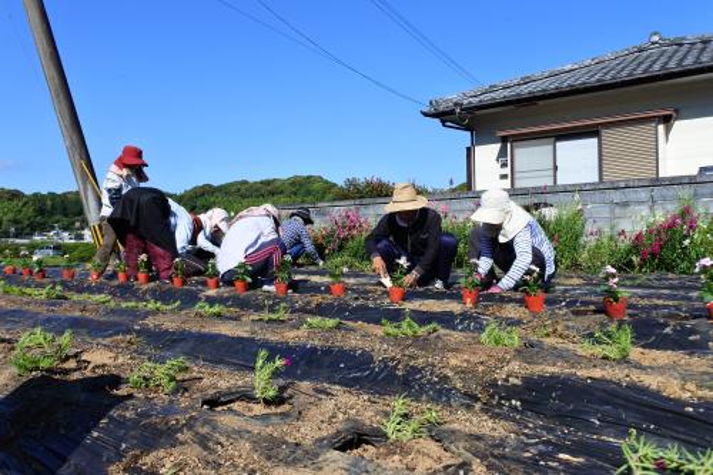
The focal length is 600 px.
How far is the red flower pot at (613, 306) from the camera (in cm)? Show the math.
Endpoints: (603, 305), (627, 305)
Real span ≈ 14.4 cm
Span in pixels = 627 - 603 = 24 px
Distance = focal length * real span / span in pixels = 600 * 14.4 / 24 = 360.0 cm
